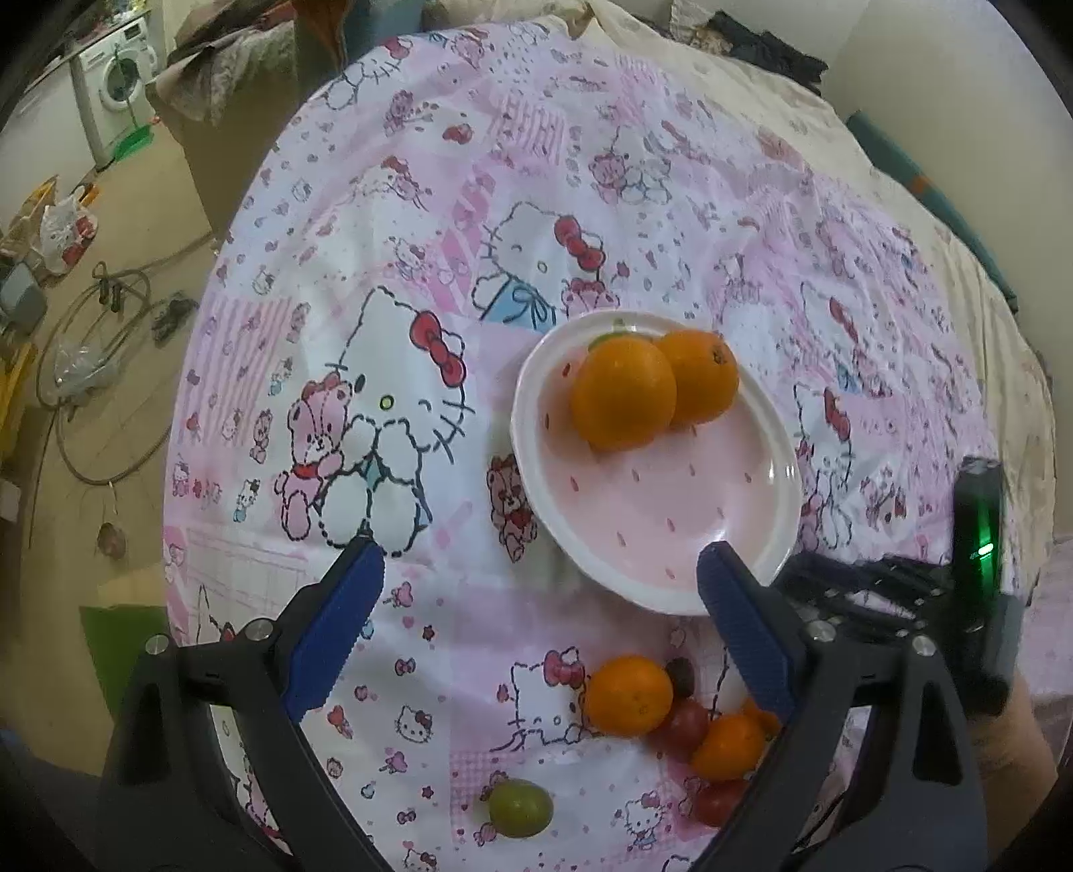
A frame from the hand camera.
Question: distance the pink plate at (635, 519) and the orange at (624, 386)
[cm] Digits only.
Answer: 7.8

Question: Give me the width of the orange at (624, 386), please. [cm] Digits only.
Answer: 5.6

